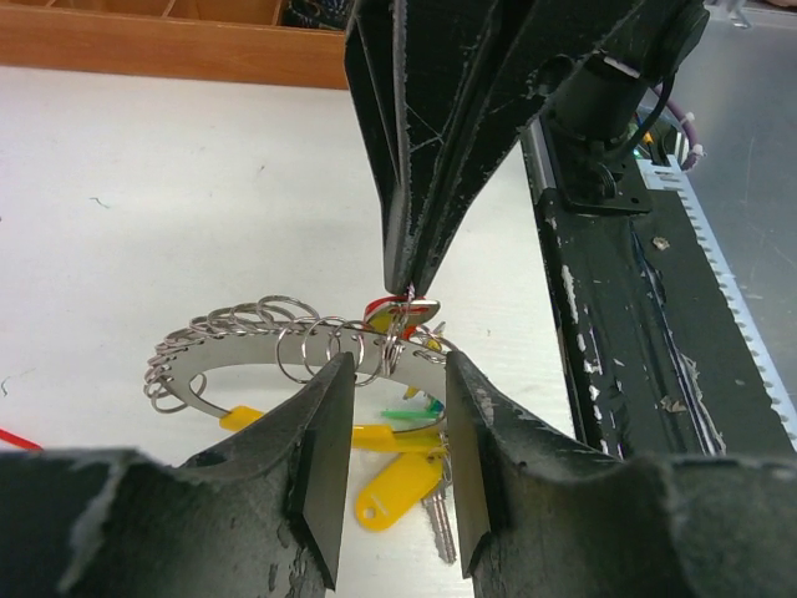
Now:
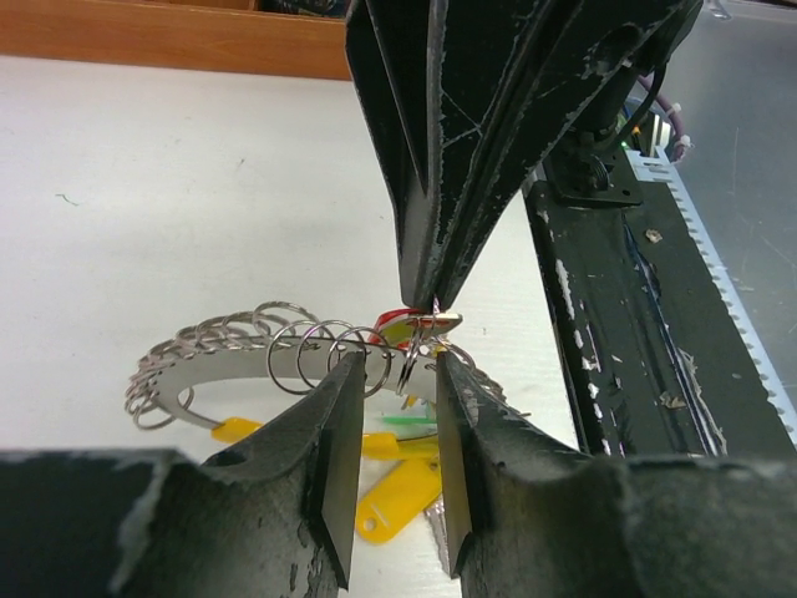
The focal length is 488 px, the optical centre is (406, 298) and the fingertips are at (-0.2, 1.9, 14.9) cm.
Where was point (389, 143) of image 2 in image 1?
[378, 147]
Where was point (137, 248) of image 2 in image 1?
[162, 248]
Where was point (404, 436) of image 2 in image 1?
[401, 429]
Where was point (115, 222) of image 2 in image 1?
[143, 224]
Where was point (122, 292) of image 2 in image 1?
[147, 288]
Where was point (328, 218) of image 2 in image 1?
[341, 222]
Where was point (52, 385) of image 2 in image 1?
[81, 372]
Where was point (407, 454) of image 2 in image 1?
[405, 447]
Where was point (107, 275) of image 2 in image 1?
[134, 273]
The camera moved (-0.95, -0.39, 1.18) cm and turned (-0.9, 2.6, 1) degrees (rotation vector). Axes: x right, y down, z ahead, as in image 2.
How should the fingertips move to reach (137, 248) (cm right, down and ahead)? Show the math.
In image 1: (162, 248)
Lens distortion: small
With the camera's turn undone = (162, 248) rotated by (0.9, -2.6, -1) degrees = (132, 244)
Disparity in x = 132 - 137 = -5 px, too small to triangulate
Estimated depth ~ 28.9 cm
Right of the camera ~ -16.1 cm
Down from the camera ~ -3.0 cm
From the fingertips = (right, down, depth) - fingertips = (-16.1, -3.0, 28.9) - (-0.2, 1.9, 14.9) = (-15.9, -4.9, 14.0) cm
Would closing now pinch that exact spot? no
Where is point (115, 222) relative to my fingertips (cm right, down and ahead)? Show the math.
In image 1: (143, 224)
Lens distortion: small
With the camera's turn undone = (143, 224) rotated by (0.9, -2.6, -1) degrees = (112, 219)
Disparity in x = 112 - 115 = -3 px, too small to triangulate
Estimated depth ~ 29.7 cm
Right of the camera ~ -17.9 cm
Down from the camera ~ -4.7 cm
From the fingertips = (right, down, depth) - fingertips = (-17.9, -4.7, 29.7) - (-0.2, 1.9, 14.9) = (-17.7, -6.6, 14.8) cm
Would closing now pinch that exact spot? no
